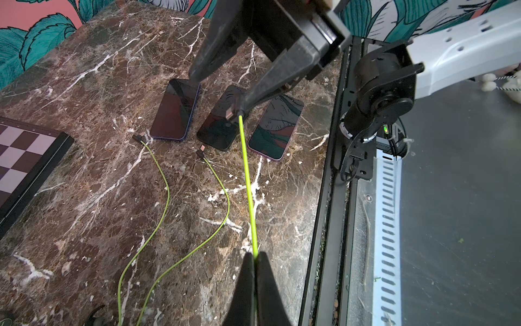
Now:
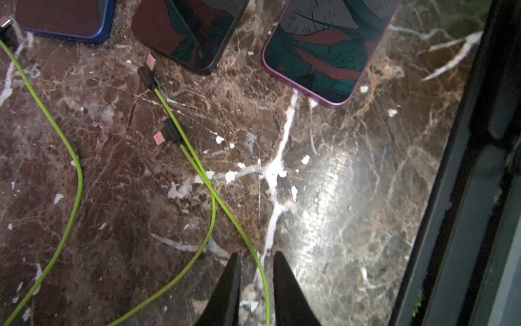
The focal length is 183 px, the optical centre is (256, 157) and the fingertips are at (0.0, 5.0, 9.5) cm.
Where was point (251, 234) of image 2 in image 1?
[245, 214]
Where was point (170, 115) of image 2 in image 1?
[210, 167]
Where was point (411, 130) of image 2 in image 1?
[308, 169]
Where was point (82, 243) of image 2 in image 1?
[166, 224]
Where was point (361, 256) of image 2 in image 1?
[294, 221]
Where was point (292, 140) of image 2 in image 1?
[261, 174]
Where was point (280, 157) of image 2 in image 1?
[256, 181]
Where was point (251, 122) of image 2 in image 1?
[244, 168]
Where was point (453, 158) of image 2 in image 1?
[326, 179]
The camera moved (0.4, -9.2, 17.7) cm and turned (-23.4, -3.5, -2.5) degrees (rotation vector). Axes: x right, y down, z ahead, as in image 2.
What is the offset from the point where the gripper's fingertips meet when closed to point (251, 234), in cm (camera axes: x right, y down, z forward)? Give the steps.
In image 1: (245, 214)
Lens distortion: small
Corrected for the turn = (245, 214) rotated by (23.4, 3.5, 2.5) degrees = (256, 137)
Disparity in y = 137 - 234 = -97 px
Pixels from centre = 137 - 157 = -20 px
Depth = (focal length × move down - pixels from centre × move ahead) / disparity = (183 × (-9.2) - (-20) × 17.7) / (-97) = (-1683.6 - (-354)) / (-97) = -1329.6 / (-97) = 13.7 cm
Right of the camera ≈ -0.4 cm
Down from the camera ≈ 5.3 cm
From the fingertips = (right, down, depth) - fingertips = (-0.4, 5.3, 13.7) - (0.0, 5.0, 9.5) = (-0.4, 0.3, 4.2) cm
Between the fingers? no
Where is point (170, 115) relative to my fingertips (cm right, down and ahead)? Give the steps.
In image 1: (210, 167)
Lens distortion: small
Corrected for the turn = (210, 167) rotated by (23.4, 3.5, 2.5) degrees = (221, 88)
Disparity in x = 221 - 170 = 51 px
Pixels from centre = 221 - 256 = -35 px
Depth = (focal length × move right - pixels from centre × move ahead) / disparity = (183 × 0.4 - (-35) × 17.7) / 51 = (73.2 - (-619.5)) / 51 = 692.7 / 51 = 13.6 cm
Right of the camera = (x - centre x) × depth / focal length = (170 - 256) × 13.6 / 183 = -6.4 cm
Down from the camera = (y - centre y) × depth / focal length = (115 - 157) × 13.6 / 183 = -3.1 cm
From the fingertips = (right, down, depth) - fingertips = (-6.4, -3.1, 13.6) - (0.0, 5.0, 9.5) = (-6.4, -8.1, 4.1) cm
Between the fingers? no
